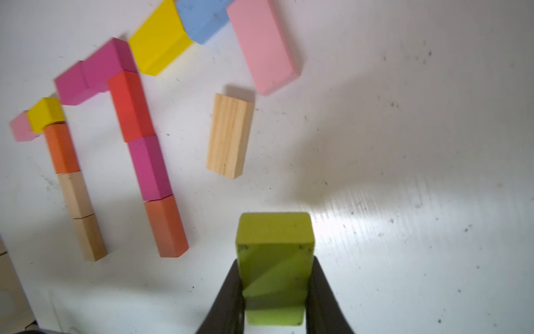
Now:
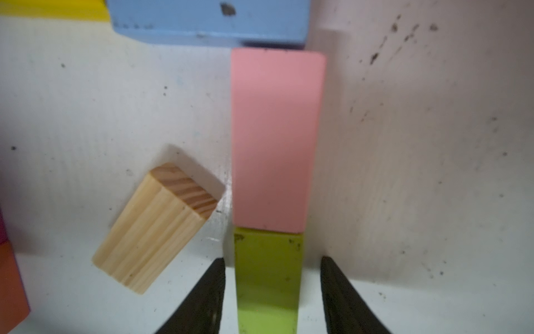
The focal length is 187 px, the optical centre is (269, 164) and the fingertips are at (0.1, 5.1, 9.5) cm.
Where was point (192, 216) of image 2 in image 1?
[239, 103]
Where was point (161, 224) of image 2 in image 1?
[228, 119]
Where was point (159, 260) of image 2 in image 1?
[234, 145]
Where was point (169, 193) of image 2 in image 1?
[226, 97]
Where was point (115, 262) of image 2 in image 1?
[215, 161]
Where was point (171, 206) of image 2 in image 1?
[229, 103]
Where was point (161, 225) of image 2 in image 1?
[228, 119]
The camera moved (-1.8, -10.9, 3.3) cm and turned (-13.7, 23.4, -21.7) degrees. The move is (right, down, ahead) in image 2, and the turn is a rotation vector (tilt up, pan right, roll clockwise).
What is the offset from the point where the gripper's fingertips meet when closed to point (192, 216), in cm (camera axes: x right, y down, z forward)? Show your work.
In image 1: (239, 103)
Lens distortion: small
Without the rotation = (239, 103) rotated by (13.7, -23.4, 21.7) degrees = (186, 8)
Disparity in y = 8 - 216 = -208 px
Pixels from centre = 8 - 164 = -156 px
Depth = (focal length * move down - pixels from centre * move ahead) / disparity = (187 * (-10.9) - (-156) * 3.3) / (-208) = (-2038.3 - (-514.8)) / (-208) = -1523.5 / (-208) = 7.3 cm
Right of the camera = (x - centre x) * depth / focal length = (192 - 269) * 7.3 / 187 = -3.0 cm
Down from the camera = (y - centre y) * depth / focal length = (216 - 164) * 7.3 / 187 = 2.0 cm
Offset = (right, down, depth) - fingertips = (-3.0, 2.0, 7.3) - (0.1, 5.1, 9.5) = (-3.1, -3.1, -2.2) cm
Between the fingers? no
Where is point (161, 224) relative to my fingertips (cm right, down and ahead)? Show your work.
In image 1: (228, 119)
Lens distortion: small
Without the rotation = (228, 119) rotated by (13.7, -23.4, 21.7) degrees = (164, 20)
Disparity in y = 20 - 224 = -204 px
Pixels from centre = 20 - 164 = -144 px
Depth = (focal length * move down - pixels from centre * move ahead) / disparity = (187 * (-10.9) - (-144) * 3.3) / (-204) = (-2038.3 - (-475.2)) / (-204) = -1563.1 / (-204) = 7.7 cm
Right of the camera: about -4.5 cm
Down from the camera: about 2.3 cm
Offset = (right, down, depth) - fingertips = (-4.5, 2.3, 7.7) - (0.1, 5.1, 9.5) = (-4.6, -2.8, -1.8) cm
Between the fingers? no
